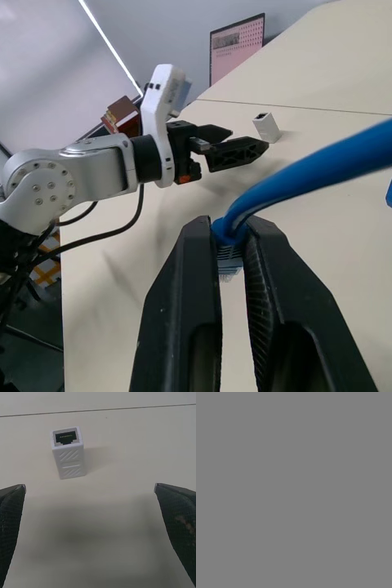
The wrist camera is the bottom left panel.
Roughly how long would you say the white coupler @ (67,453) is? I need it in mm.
37 mm.
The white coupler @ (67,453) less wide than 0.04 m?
Yes.
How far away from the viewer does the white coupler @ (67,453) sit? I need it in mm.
124 mm.
